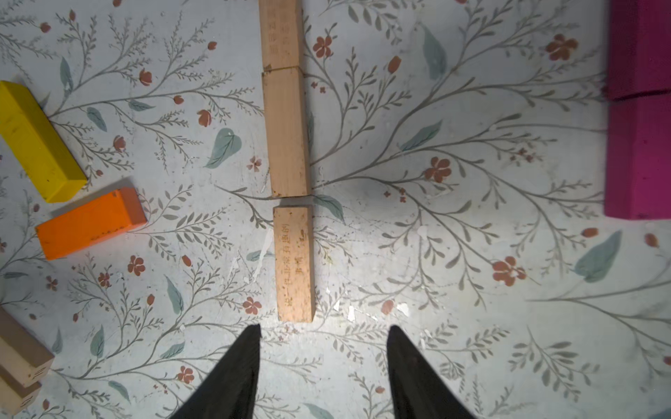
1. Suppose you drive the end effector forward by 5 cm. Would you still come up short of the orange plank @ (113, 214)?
yes
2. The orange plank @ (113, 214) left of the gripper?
yes
